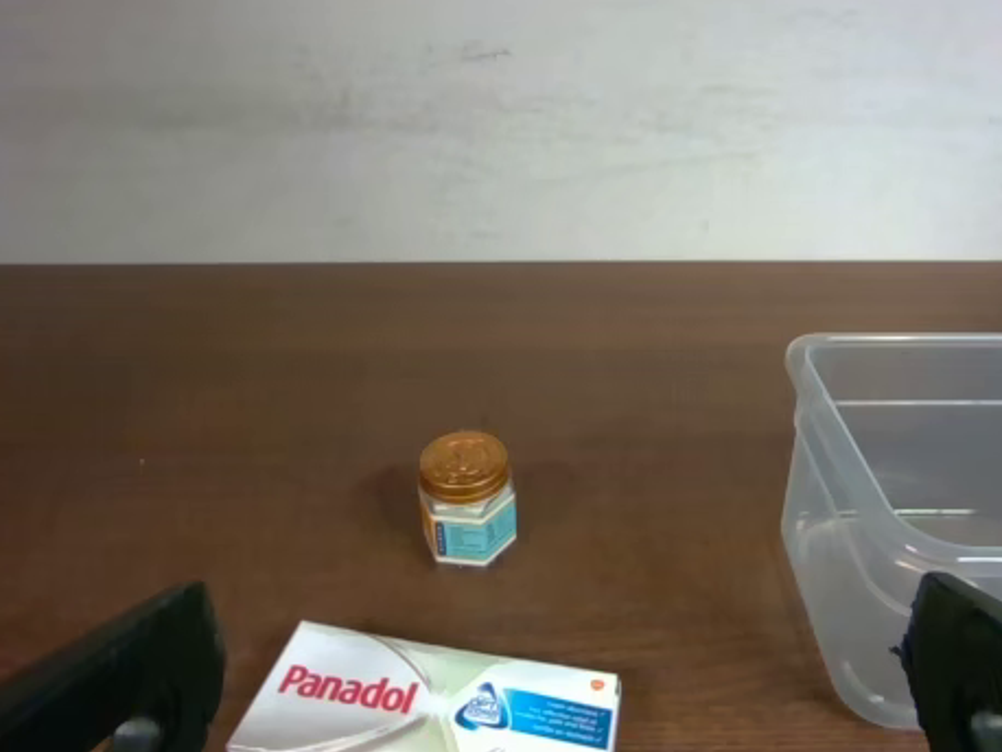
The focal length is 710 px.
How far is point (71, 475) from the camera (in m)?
0.38
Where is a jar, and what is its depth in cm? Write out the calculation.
Pixel: (464, 462)
Edges: (468, 431), (468, 565)
Size in the image = 565 - 431 = 134 px
Real size ≈ 6.0 cm
Distance from the camera = focal length · real size / size in the image = 710 · 6.0 / 134 = 31.8 cm
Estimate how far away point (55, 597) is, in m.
0.31
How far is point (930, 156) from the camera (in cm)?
59.4
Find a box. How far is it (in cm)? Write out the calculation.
Pixel: (366, 694)
Edges: (261, 689), (618, 689)
Size in the image = 618 - 261 = 357 px
Real size ≈ 12.2 cm
Distance from the camera = focal length · real size / size in the image = 710 · 12.2 / 357 = 24.3 cm
